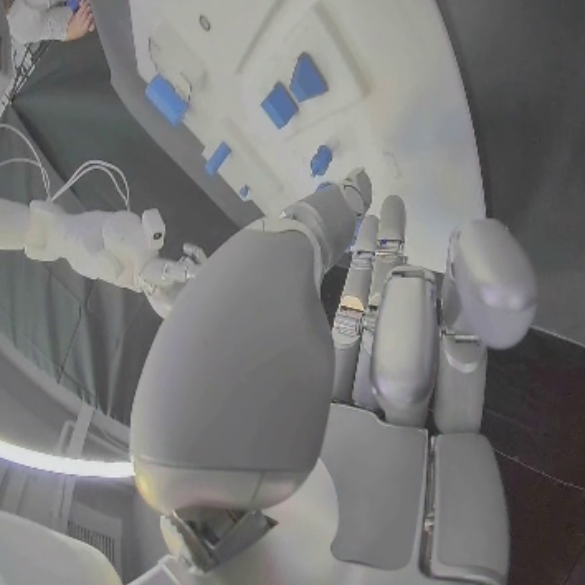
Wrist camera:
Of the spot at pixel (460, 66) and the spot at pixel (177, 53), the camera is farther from the spot at pixel (177, 53).
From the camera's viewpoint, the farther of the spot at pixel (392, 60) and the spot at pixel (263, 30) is the spot at pixel (263, 30).
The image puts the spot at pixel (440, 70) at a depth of 2.9 in.
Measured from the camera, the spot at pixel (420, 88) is 3.4 in away.
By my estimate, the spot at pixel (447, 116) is 3.5 in from the camera.
